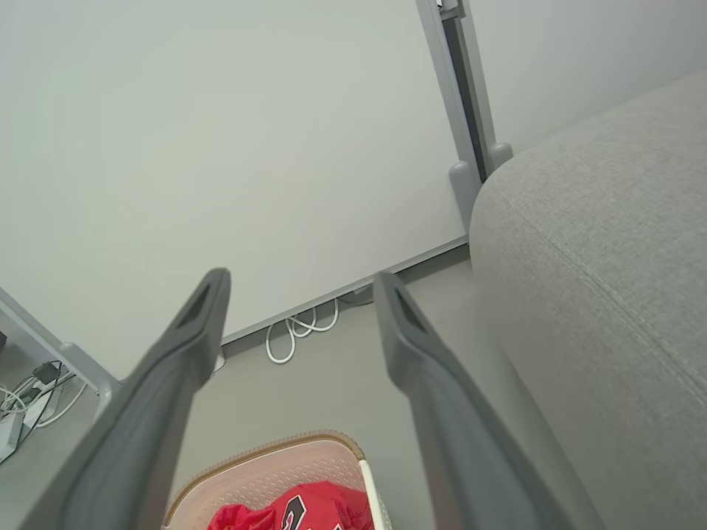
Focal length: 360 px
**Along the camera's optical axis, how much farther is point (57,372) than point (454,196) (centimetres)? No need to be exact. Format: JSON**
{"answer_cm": 35}

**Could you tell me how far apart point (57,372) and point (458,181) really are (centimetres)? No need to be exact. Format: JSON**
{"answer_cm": 136}

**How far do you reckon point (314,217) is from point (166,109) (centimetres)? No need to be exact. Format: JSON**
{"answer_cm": 32}

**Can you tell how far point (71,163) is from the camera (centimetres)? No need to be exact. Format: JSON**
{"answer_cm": 55}

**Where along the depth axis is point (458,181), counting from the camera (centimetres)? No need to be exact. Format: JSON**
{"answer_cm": 71}

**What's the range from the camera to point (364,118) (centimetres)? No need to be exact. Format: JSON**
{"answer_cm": 62}

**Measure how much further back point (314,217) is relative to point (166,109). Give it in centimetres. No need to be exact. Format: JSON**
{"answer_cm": 15}

